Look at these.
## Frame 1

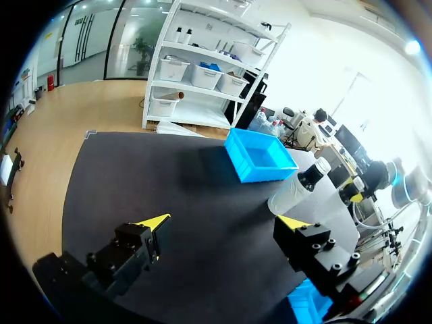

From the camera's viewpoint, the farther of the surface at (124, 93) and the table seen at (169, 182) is the surface at (124, 93).
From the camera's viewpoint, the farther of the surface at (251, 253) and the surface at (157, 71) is the surface at (157, 71).
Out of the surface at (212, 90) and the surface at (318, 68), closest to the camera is the surface at (212, 90).
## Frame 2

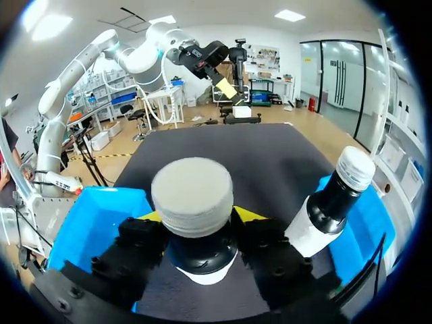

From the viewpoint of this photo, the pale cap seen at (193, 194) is 0.071 metres away.
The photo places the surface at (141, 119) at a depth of 2.577 metres.
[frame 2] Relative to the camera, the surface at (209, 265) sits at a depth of 0.079 metres.
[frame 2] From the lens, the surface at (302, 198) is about 0.267 metres away.
